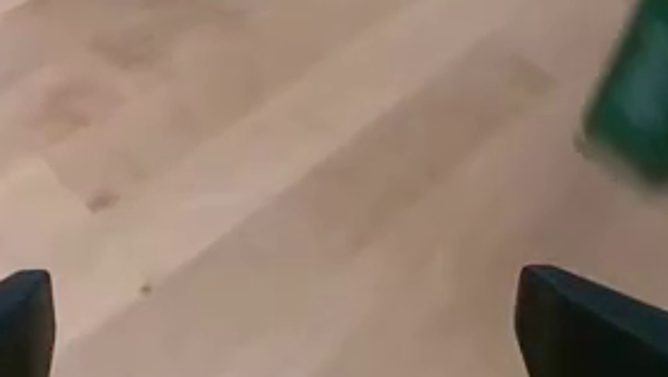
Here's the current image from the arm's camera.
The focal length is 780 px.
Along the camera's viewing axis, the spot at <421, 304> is 37.1 cm out.
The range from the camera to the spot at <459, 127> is 43.2 cm.
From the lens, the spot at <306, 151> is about 40.4 cm away.
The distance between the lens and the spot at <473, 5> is 48.5 cm.
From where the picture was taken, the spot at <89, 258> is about 34.8 cm away.
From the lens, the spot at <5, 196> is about 35.5 cm away.
